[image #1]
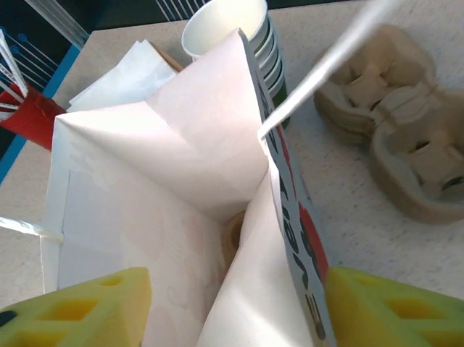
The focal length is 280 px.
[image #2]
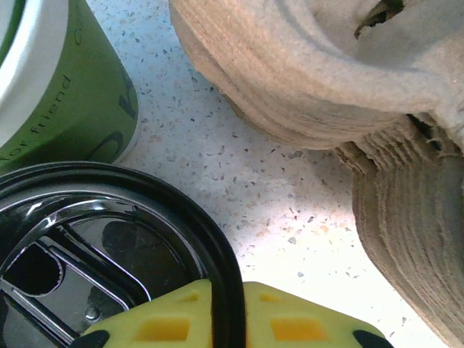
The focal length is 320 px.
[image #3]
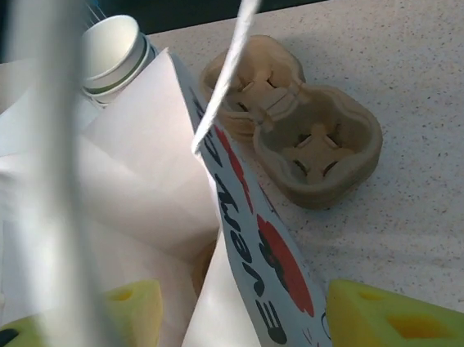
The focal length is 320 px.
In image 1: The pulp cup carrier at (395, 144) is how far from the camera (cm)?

27.4

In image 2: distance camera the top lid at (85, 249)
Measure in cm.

10.5

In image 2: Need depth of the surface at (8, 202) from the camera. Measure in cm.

8.7

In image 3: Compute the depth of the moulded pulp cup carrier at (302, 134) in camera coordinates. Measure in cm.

34.1

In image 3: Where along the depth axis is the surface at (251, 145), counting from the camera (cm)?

38.4

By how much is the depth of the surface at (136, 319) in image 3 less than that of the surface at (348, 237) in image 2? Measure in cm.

8.7

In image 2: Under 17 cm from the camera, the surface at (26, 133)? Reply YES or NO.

YES

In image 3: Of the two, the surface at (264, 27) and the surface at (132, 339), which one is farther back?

surface at (264, 27)

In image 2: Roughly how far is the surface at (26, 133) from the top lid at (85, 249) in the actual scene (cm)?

4.5

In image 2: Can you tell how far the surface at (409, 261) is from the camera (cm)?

8.7

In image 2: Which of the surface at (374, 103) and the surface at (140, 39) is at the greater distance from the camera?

surface at (140, 39)

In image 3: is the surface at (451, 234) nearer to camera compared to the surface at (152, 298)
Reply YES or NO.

NO

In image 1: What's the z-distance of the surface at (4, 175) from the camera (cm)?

65.3

